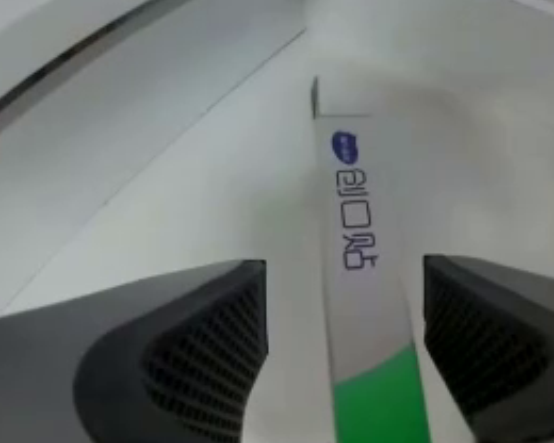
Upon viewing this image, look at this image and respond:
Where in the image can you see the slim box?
(354, 233)

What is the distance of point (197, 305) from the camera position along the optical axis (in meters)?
0.080

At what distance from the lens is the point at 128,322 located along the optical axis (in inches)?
2.72

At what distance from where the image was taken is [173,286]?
0.089 meters

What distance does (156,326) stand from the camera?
0.227 ft

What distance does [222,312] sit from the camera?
0.087 metres

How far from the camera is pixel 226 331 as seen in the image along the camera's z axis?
0.092 m

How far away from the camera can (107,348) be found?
0.062 metres
